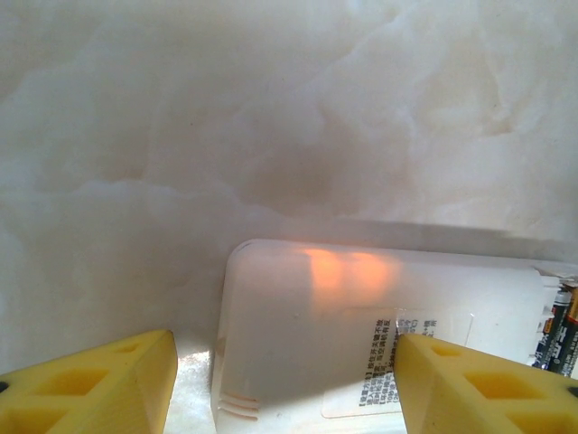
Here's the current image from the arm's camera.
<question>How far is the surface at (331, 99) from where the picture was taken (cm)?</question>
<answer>9</answer>
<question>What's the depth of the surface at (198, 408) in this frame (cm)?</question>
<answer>10</answer>
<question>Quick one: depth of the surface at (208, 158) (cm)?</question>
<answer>9</answer>
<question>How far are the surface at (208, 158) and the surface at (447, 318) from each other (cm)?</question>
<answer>8</answer>
